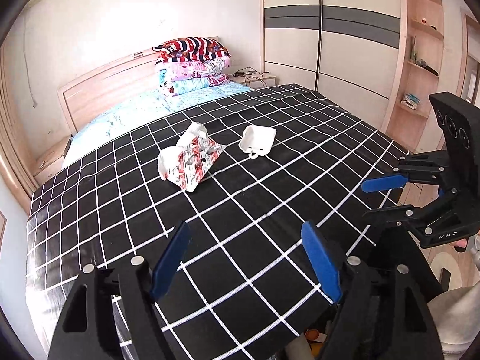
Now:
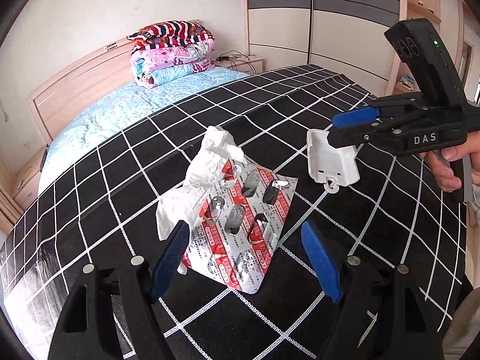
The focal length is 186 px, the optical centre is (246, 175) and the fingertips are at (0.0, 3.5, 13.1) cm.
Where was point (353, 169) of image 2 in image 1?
[269, 146]
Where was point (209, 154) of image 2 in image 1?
[189, 133]
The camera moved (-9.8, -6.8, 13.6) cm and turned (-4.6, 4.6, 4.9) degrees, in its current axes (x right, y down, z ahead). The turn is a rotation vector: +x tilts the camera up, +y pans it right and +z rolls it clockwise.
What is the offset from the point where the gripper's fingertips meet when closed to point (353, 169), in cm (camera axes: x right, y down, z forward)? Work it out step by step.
Same point in image 1: (269, 146)
Lens distortion: too large to triangulate
Depth ≈ 16.4 cm
Right of the camera ≈ 10.7 cm
Down from the camera ≈ -0.6 cm
From the fingertips = (right, down, depth) - fingertips = (10.7, -0.6, 16.4) - (0.0, 3.5, 13.1) = (10.7, -4.1, 3.3) cm
If I closed now, would that point be between the fingertips? no
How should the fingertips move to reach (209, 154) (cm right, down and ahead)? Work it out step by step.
Same point in image 1: (189, 133)
Lens distortion: too large to triangulate
Depth ≈ 15.5 cm
Right of the camera = (x - centre x) × depth / focal length = (209 - 246) × 15.5 / 186 = -3.1 cm
Down from the camera = (y - centre y) × depth / focal length = (154 - 175) × 15.5 / 186 = -1.8 cm
From the fingertips = (right, down, depth) - fingertips = (-3.1, -1.8, 15.5) - (0.0, 3.5, 13.1) = (-3.1, -5.3, 2.4) cm
If I closed now, would that point be between the fingertips? no
